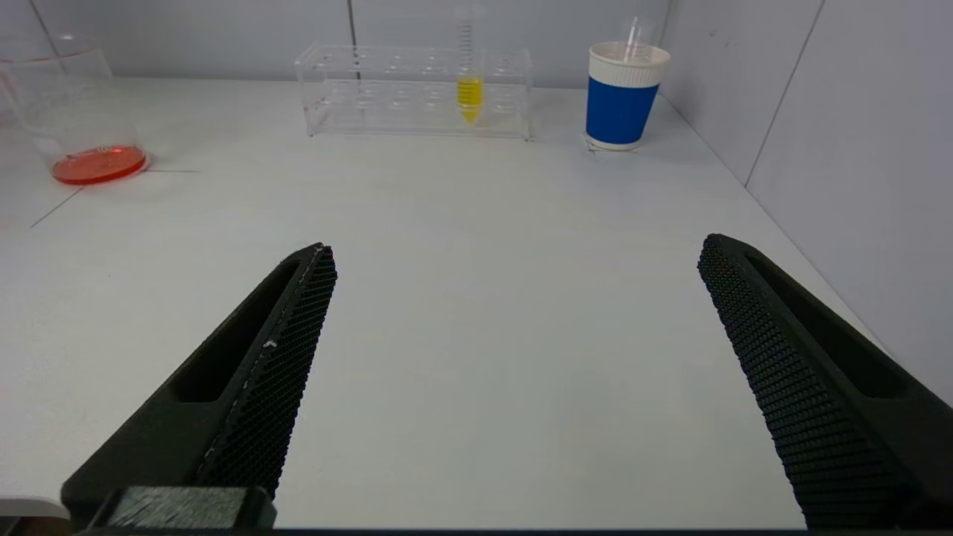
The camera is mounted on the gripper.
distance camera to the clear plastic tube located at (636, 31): 63.3cm
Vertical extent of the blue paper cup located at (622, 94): 8.9cm
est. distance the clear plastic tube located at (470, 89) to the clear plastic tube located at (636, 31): 28.8cm
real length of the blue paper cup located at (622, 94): 9.0cm
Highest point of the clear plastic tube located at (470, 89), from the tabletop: 7.7cm
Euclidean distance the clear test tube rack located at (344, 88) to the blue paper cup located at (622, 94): 32.3cm
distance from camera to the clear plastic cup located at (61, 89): 37.4cm
